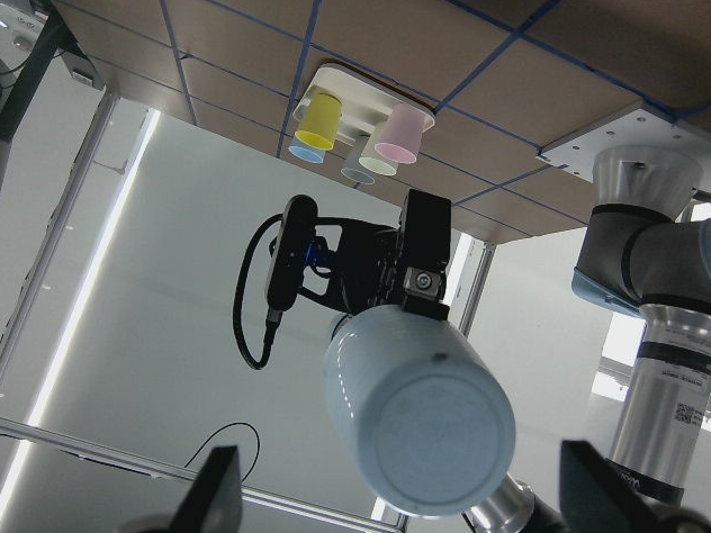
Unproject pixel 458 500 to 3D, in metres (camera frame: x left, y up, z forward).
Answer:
(-0.036, -0.083, 0.184)

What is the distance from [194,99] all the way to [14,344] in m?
0.805

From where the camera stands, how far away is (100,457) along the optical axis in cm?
137.8

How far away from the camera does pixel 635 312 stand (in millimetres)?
716

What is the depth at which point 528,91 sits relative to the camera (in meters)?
0.737

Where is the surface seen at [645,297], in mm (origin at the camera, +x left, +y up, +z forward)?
(-371, -40, 660)

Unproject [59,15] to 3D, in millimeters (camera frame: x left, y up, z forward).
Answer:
(602, 511, 1053)

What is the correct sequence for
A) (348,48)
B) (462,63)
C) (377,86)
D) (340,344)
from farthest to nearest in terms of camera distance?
(377,86)
(348,48)
(462,63)
(340,344)

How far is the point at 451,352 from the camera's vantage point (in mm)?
188

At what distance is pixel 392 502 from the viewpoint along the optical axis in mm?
182

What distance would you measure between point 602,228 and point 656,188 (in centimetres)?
9.3

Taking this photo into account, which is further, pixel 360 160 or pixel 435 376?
pixel 360 160

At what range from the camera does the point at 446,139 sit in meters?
0.998

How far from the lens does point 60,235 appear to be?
1.400m

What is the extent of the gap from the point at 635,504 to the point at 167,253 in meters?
2.576

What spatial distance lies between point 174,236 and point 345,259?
231.3 centimetres

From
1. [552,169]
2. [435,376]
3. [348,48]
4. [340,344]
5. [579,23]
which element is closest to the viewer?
[435,376]

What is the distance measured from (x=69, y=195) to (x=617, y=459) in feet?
4.571

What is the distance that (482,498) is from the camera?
18.5cm

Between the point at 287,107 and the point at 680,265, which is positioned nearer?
the point at 680,265

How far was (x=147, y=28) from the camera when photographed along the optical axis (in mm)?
959

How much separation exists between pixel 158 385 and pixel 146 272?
1.758 feet
